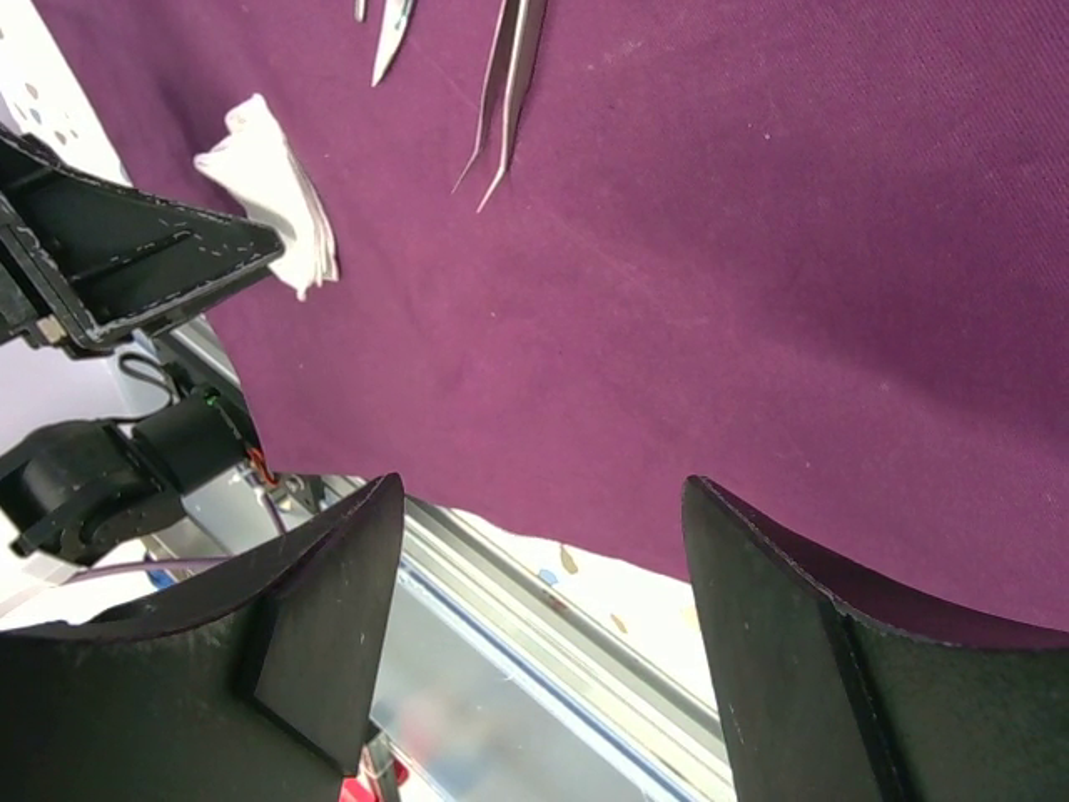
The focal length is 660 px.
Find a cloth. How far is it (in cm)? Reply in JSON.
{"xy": [254, 166], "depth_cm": 29.4}
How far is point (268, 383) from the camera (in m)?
0.430
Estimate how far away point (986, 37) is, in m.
0.116
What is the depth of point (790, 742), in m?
0.084
